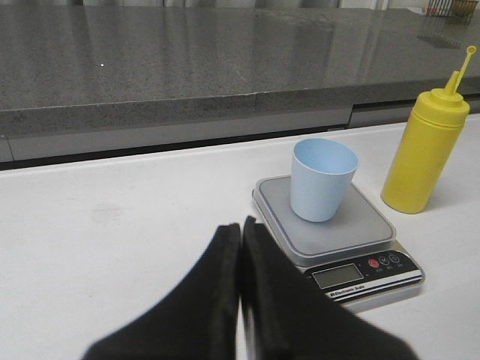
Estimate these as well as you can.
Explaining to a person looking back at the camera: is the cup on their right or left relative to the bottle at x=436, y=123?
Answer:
Right.
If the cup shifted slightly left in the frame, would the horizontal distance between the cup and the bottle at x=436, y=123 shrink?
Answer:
No.
